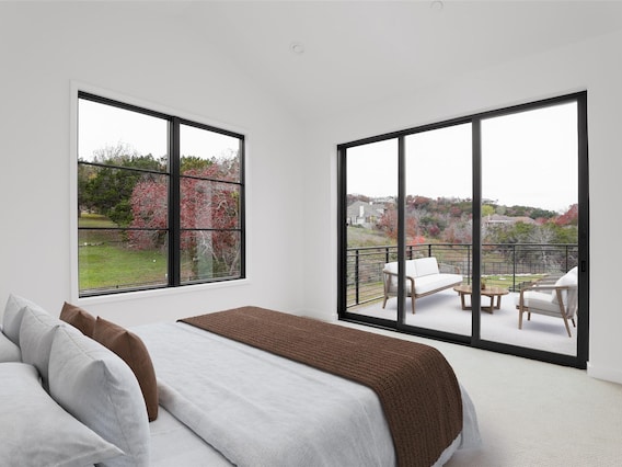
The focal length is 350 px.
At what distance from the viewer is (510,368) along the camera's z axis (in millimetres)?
2956

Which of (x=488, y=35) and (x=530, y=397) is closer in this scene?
(x=530, y=397)

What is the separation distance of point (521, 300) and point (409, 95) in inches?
95.7

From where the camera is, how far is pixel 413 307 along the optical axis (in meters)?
4.13

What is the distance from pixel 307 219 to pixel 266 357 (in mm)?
3311

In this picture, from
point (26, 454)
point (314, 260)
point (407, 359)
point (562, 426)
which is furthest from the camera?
point (314, 260)

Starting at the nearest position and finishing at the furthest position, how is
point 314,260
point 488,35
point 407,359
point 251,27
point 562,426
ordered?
point 407,359 < point 562,426 < point 488,35 < point 251,27 < point 314,260

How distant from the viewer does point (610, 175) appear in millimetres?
2765

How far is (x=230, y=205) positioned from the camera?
423 cm

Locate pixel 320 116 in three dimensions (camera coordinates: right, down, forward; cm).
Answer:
(13, -157, 478)

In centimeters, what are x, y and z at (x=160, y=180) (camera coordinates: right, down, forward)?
(-152, -54, 360)

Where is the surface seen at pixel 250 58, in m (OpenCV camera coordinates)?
(-0.69, -1.99, 4.06)

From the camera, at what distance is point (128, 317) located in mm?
3262

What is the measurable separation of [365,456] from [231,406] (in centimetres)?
49

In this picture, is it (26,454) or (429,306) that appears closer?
(26,454)

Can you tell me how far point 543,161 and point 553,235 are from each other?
67 cm

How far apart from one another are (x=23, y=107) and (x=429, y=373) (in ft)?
10.8

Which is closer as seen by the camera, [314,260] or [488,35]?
[488,35]

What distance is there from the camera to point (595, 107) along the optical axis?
283 centimetres

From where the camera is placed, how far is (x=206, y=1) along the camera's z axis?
344 cm

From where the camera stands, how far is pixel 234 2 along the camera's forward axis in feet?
11.2

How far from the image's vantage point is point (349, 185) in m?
4.68

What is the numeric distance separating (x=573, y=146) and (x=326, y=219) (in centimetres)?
268
